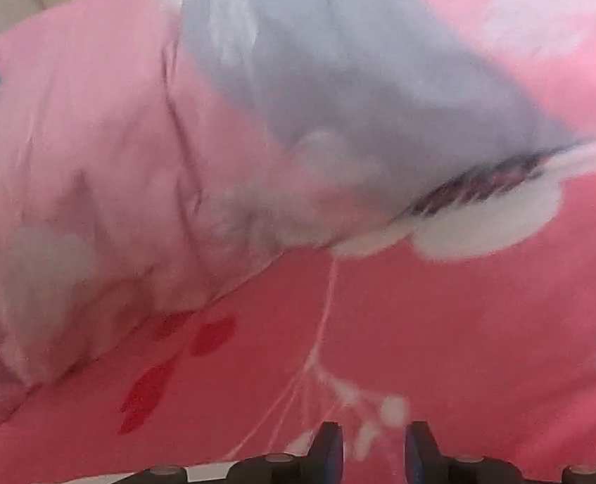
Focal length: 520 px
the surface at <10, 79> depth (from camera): 39.4 centimeters
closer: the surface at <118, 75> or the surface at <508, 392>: the surface at <508, 392>
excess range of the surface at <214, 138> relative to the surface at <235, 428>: 7.1 centimeters
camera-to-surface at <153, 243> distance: 40.4 centimeters
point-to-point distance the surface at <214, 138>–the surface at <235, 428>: 18.5 centimeters
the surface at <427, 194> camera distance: 36.0 centimeters
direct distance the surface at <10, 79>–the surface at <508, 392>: 44.2 centimeters
